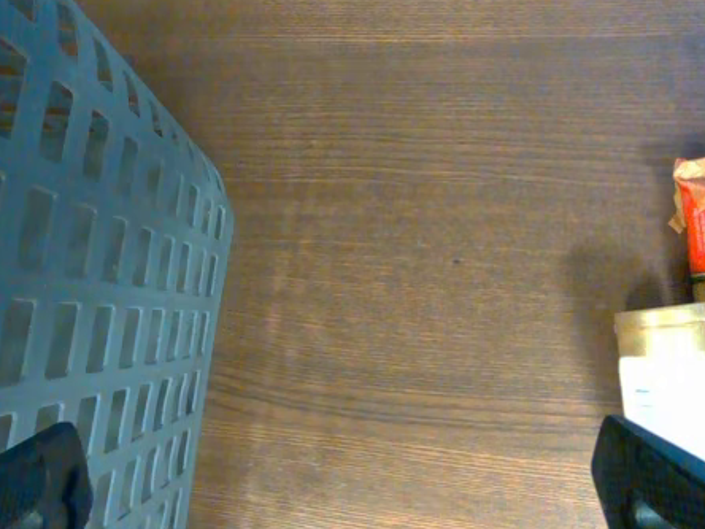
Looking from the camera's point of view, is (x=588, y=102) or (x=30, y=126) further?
(x=588, y=102)

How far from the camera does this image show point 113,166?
0.694ft

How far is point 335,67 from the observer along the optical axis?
1.275 ft

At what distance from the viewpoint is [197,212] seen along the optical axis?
12.32 inches

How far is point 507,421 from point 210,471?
20.8cm

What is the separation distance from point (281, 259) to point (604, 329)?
8.70 inches

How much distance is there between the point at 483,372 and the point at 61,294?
253mm

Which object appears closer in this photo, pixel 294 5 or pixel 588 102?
pixel 588 102

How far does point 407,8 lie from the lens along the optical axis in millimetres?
385

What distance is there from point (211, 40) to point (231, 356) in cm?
25.1

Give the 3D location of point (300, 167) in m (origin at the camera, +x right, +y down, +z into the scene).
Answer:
(-0.038, -0.072, 0.382)

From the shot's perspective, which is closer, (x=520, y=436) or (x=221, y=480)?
(x=520, y=436)

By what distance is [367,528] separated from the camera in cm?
33.7

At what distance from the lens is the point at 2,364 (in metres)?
0.158

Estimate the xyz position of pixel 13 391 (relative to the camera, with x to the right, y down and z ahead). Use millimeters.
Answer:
(-110, 41, 164)

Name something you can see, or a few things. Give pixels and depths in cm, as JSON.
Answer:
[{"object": "grey basket", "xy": [8, 251], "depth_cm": 15.4}]

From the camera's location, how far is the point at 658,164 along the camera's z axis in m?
0.337

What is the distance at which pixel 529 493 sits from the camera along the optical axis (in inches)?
12.71
